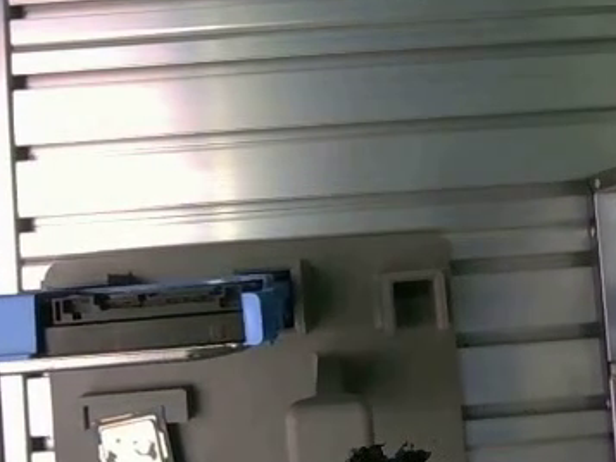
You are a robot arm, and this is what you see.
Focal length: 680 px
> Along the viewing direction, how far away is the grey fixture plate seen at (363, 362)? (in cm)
~36.3 centimeters
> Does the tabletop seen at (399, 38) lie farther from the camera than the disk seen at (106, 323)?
yes
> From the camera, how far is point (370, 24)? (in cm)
~37.7 centimeters
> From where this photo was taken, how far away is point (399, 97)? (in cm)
~37.5 centimeters
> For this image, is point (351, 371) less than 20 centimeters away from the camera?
no
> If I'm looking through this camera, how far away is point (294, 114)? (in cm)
~37.6 centimeters
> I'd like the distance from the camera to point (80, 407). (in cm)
~35.5 centimeters
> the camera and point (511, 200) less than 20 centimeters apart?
no
